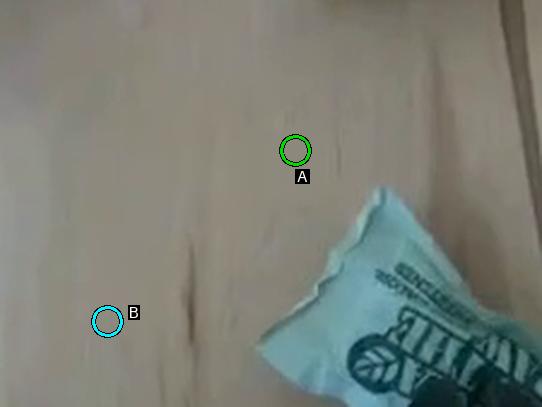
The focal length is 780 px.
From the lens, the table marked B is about 128 mm away.
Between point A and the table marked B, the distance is 40 mm.
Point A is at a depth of 125 mm.
